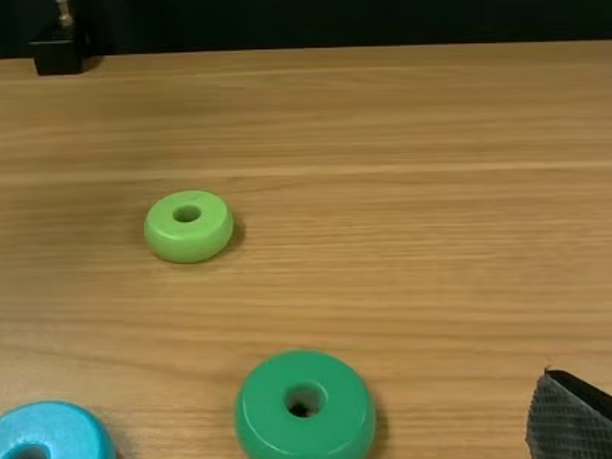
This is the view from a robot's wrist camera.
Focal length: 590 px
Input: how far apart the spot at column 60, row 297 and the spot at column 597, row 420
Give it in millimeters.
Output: 292 millimetres
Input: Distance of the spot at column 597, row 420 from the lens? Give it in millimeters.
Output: 82 millimetres
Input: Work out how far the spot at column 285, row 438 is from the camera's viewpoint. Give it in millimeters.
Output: 232 millimetres
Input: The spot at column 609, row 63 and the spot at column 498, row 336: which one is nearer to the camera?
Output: the spot at column 498, row 336
